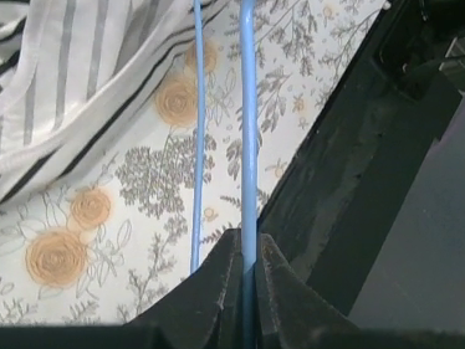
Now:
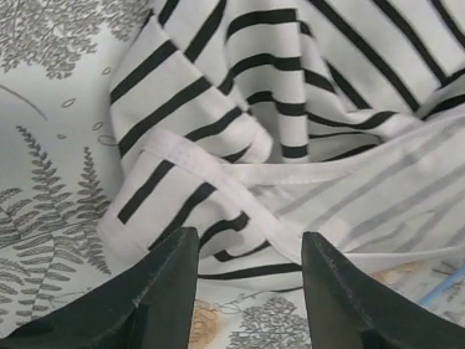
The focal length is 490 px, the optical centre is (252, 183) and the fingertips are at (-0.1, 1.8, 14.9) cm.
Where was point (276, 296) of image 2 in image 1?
[129, 149]
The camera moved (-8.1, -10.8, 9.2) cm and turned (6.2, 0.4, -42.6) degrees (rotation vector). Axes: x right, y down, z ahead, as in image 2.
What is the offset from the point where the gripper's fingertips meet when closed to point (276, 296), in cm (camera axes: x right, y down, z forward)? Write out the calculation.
Match in image 1: (129, 149)
Lens distortion: small
Without the rotation = (129, 149) rotated by (-6.2, -0.4, 42.6) degrees = (163, 123)
Shift in y = 123 - 296 = -173 px
Pixels from centre = 123 - 183 = -60 px
Depth = (focal length × move down - pixels from centre × move ahead) / shift = (490 × (-10.8) - (-60) × 9.2) / (-173) = (-5292 - (-552)) / (-173) = -4740 / (-173) = 27.4 cm
Right of the camera = (x - centre x) × depth / focal length = (276 - 252) × 27.4 / 490 = 1.3 cm
Down from the camera = (y - centre y) × depth / focal length = (296 - 183) × 27.4 / 490 = 6.3 cm
Offset = (right, down, depth) - fingertips = (1.3, 6.3, 27.4) - (-0.1, 1.8, 14.9) = (1.4, 4.5, 12.5) cm
If I closed now, would that point be between the fingertips? no
